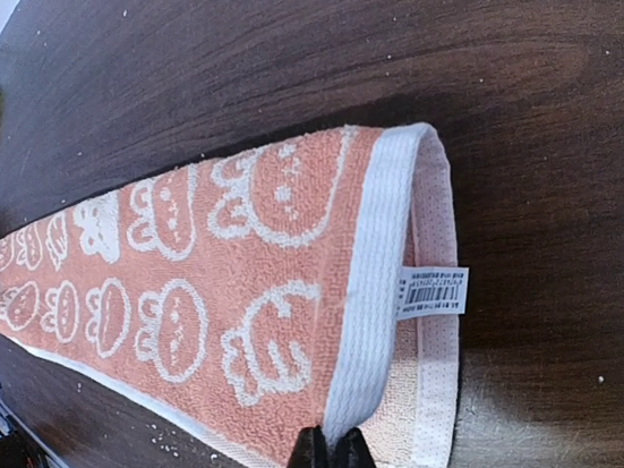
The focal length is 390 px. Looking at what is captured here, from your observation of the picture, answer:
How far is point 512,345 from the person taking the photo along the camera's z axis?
11.2 cm

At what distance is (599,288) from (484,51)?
0.09 m

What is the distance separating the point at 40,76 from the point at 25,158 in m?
0.09

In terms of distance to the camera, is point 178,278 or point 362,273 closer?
point 362,273

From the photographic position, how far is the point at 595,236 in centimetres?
9.8

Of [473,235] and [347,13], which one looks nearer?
[473,235]

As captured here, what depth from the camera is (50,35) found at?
32.5cm

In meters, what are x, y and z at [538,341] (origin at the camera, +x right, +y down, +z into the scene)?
(0.074, 0.035, 0.108)

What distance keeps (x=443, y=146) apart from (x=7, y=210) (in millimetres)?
509

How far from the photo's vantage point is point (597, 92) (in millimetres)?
95

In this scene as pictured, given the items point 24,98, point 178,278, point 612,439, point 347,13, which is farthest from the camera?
point 24,98

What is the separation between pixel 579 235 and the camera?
10.1cm

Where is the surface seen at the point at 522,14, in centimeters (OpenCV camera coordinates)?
(7.3, -7.7, 10.5)

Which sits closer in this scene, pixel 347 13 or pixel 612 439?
pixel 612 439

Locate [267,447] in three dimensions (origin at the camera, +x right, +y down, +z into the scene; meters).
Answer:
(-0.015, 0.071, 0.114)

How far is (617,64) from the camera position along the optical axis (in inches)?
3.52

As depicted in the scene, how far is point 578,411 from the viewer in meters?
0.10

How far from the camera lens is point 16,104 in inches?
14.91

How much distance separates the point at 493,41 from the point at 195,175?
13.0 cm

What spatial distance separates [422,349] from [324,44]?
125 mm

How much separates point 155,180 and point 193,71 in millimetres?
62

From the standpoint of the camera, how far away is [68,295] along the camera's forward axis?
0.24m

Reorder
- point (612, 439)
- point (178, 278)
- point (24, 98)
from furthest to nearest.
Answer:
point (24, 98), point (178, 278), point (612, 439)
